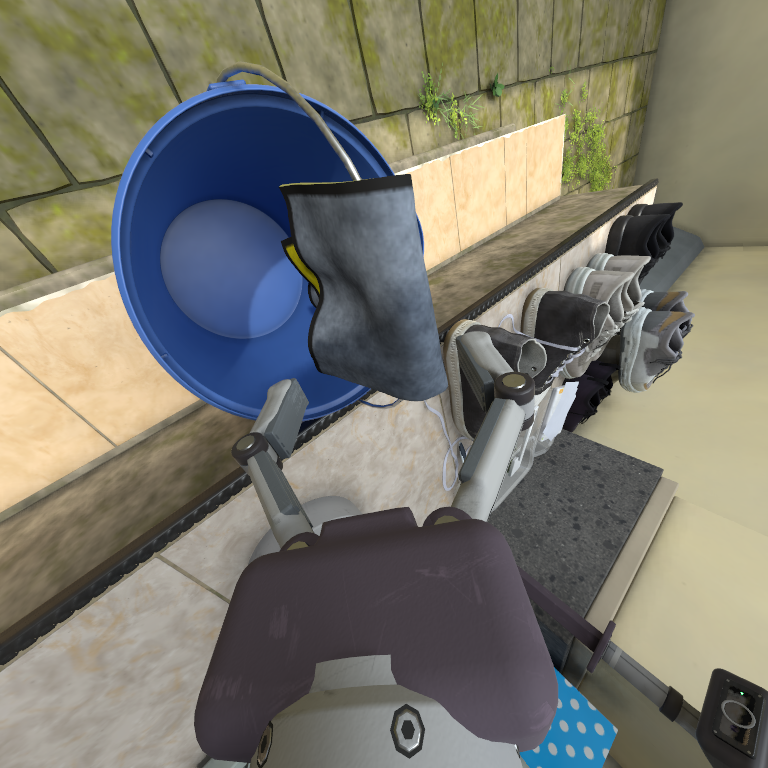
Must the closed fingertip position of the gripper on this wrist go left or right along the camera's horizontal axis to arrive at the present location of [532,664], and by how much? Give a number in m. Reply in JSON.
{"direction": "right", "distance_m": 0.022}

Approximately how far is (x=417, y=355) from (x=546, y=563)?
0.620 metres

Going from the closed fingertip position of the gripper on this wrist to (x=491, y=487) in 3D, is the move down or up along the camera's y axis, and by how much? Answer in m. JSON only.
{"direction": "down", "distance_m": 0.027}

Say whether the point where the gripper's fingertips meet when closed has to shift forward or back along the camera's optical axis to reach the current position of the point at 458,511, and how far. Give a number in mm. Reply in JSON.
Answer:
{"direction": "back", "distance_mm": 65}

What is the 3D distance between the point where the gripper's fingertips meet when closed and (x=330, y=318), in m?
0.116

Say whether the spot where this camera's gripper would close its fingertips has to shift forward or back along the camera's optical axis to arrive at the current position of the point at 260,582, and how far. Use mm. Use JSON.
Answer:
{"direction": "back", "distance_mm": 75}

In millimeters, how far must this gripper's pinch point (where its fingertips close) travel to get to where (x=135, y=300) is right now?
200

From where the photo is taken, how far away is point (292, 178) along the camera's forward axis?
0.344m

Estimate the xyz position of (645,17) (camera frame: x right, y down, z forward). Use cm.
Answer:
(117.3, -164.4, 131.6)

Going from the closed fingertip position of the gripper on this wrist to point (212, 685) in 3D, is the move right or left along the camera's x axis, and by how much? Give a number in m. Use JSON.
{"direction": "left", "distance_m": 0.023}

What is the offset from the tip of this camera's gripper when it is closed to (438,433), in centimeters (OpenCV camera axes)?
(10.2, 9.2, 40.3)

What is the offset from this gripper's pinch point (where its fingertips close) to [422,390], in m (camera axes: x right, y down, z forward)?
(0.031, 0.006, 0.082)

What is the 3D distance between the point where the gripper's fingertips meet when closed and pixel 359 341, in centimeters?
8.9

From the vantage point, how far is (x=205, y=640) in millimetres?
357

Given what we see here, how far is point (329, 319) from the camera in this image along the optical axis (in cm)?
22.8

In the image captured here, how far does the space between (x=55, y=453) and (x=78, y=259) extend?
0.325 meters

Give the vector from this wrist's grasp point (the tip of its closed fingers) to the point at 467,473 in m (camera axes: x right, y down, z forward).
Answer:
(0.023, 0.024, -0.057)

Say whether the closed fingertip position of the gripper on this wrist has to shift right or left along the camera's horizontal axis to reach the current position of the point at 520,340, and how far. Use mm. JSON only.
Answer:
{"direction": "right", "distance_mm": 184}

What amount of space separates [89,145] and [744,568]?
131.1cm

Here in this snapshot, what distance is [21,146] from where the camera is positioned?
42.4 centimetres
